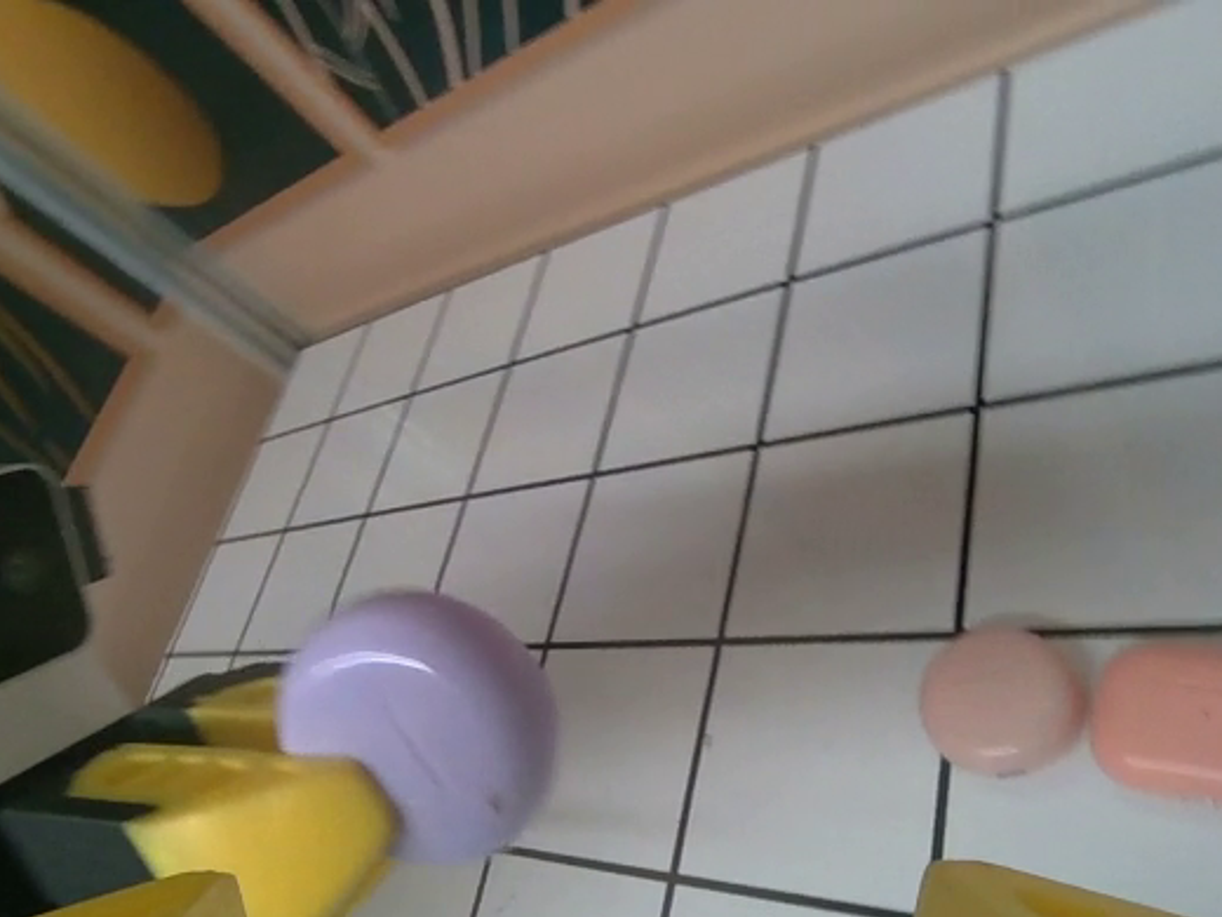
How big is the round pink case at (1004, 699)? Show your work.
True size ~ 4.8 cm
Opposite edges: (1004, 626), (1004, 774)
Size in pixels = 774 - 626 = 148 px
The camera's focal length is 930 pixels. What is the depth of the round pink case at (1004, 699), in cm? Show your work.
Depth = focal length * true size / size in pixels = 930 * 4.8 / 148 = 30.2 cm
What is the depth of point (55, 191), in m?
0.741
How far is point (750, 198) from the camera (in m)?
0.526
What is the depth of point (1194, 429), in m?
0.314
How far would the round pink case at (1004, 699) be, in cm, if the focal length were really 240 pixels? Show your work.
Depth = focal length * true size / size in pixels = 240 * 4.8 / 148 = 7.8 cm
